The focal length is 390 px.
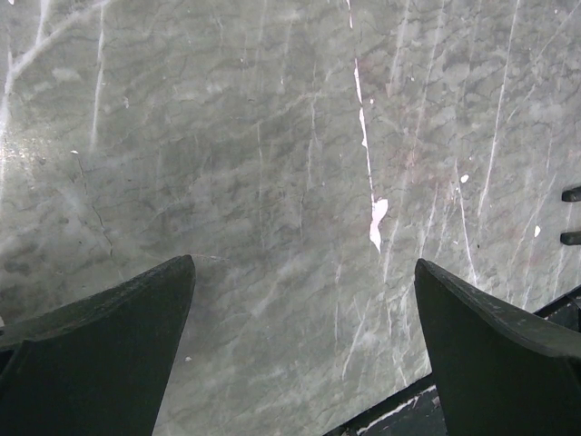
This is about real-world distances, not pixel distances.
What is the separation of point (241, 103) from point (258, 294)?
0.099m

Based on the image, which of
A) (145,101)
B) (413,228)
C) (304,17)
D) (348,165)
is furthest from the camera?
(413,228)

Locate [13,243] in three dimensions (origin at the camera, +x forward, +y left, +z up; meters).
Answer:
(0.161, 0.109, -0.010)

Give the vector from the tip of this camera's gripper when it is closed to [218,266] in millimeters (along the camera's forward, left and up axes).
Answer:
(50, 40, -6)

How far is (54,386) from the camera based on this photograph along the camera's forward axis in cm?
7.4

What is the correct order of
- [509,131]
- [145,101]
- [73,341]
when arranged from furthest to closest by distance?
1. [509,131]
2. [145,101]
3. [73,341]

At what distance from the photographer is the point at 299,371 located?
0.742 ft

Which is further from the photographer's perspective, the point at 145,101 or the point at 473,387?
the point at 145,101

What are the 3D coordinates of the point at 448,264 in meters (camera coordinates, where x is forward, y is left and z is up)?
(0.274, -0.114, -0.034)

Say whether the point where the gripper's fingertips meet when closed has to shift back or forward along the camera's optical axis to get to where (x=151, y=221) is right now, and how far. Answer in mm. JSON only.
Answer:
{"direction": "forward", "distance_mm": 33}

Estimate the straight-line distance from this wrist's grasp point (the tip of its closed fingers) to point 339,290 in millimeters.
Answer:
91

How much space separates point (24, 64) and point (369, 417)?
0.868 feet

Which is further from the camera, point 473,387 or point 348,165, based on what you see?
point 348,165

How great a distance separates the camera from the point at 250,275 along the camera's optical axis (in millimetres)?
207

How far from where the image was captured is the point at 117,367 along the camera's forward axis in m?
0.096

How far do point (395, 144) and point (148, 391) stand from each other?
192 mm

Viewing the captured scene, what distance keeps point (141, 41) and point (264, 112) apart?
0.063 meters

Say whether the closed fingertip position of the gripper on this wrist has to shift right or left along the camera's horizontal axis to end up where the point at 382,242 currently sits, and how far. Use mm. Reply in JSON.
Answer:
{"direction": "right", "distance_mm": 54}

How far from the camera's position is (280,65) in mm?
203

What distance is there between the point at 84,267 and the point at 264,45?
5.26 inches

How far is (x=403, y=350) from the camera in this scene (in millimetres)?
262

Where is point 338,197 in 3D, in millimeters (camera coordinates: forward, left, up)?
(227, -28, 12)

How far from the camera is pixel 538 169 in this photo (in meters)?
0.314

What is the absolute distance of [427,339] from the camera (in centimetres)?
13.1

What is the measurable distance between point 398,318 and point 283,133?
0.144 meters

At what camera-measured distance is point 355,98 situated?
0.740ft

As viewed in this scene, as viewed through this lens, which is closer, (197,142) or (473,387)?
(473,387)
